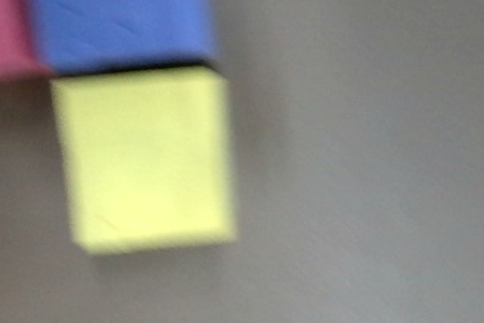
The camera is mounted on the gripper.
Input: If the frame stays fixed, which way must the picture move to put the yellow block at (142, 134) in the centre, right or left?
Output: Right.
Input: Would swinging the camera left bring the yellow block at (142, 134) closer to the middle of the image?
Output: Yes.
